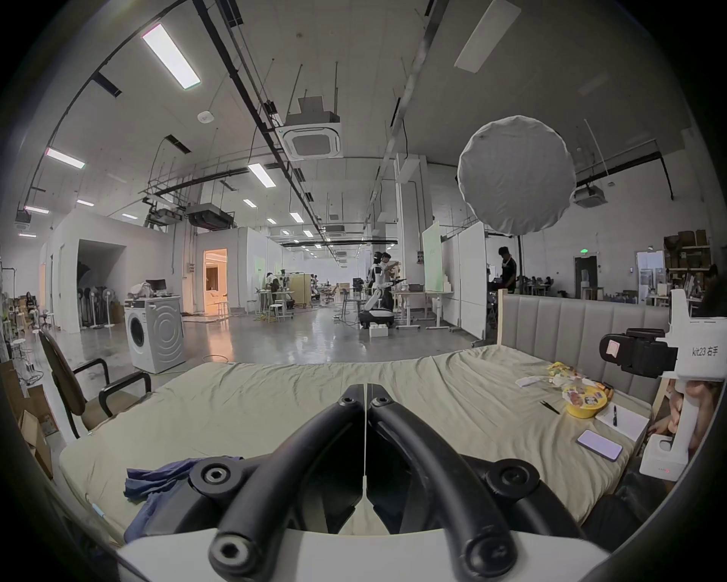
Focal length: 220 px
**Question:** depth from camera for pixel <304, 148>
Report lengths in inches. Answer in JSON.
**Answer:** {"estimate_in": 120.7}

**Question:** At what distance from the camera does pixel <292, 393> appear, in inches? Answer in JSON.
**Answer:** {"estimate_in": 32.0}

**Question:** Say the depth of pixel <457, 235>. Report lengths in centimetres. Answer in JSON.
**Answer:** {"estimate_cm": 364.6}

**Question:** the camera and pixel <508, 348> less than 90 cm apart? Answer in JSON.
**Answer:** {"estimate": false}

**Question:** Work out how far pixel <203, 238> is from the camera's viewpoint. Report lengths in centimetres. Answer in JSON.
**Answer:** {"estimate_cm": 611.9}

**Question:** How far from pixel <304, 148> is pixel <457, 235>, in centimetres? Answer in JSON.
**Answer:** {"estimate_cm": 311.8}

